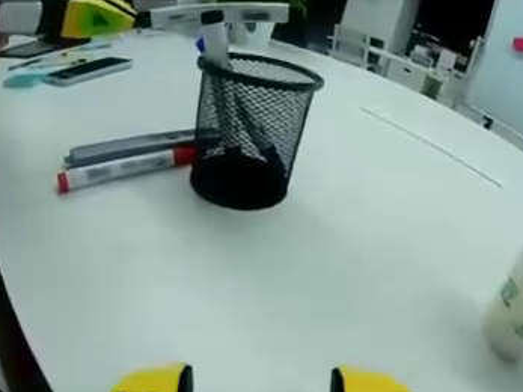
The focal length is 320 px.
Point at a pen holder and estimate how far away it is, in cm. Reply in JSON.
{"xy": [255, 101], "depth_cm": 18.2}
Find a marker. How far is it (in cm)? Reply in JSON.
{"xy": [88, 177], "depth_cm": 21.3}
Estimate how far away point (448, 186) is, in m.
0.358
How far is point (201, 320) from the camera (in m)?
0.152
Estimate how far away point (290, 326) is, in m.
0.159
